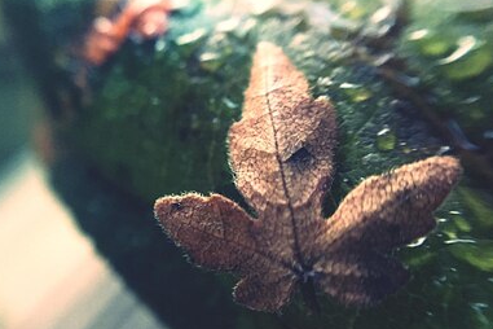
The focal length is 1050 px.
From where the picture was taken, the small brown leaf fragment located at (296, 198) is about 6.4 cm away.
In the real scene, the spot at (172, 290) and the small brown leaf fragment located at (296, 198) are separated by 1.7 cm, point to point.
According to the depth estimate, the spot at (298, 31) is 7.1 cm from the camera.
